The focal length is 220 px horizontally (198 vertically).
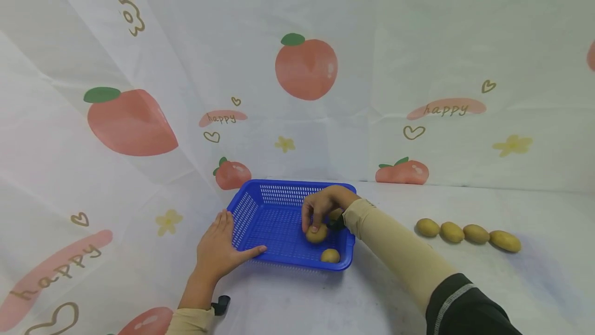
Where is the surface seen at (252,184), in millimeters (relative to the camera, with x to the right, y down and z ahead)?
(-151, 60, 674)

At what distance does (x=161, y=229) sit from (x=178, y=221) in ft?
0.14

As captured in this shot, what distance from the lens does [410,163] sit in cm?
65.3

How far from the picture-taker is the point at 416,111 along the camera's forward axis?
531 mm

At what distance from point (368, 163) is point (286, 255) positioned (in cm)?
38.7

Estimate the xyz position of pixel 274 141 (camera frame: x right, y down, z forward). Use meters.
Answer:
(-0.086, -0.093, 0.715)

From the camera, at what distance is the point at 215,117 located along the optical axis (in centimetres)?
66.7

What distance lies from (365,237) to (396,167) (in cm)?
32.4

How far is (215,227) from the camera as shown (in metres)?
0.54

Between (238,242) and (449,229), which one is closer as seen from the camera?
(449,229)

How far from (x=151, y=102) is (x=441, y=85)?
0.61 meters

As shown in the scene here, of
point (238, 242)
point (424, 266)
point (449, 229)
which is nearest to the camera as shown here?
point (424, 266)

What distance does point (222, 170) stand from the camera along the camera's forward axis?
789mm

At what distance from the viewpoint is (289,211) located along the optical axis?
69.3 centimetres

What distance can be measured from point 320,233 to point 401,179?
35.2cm

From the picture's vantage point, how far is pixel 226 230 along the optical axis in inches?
20.43

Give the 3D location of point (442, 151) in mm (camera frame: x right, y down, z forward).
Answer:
(393, -48, 599)

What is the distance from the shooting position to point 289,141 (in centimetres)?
69.6

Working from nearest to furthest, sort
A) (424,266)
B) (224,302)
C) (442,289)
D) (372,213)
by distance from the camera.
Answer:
(442,289), (424,266), (372,213), (224,302)

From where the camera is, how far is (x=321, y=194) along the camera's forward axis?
20.67 inches

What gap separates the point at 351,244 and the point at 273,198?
320 mm

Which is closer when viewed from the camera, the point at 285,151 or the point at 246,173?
the point at 285,151

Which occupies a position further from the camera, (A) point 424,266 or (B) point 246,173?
(B) point 246,173
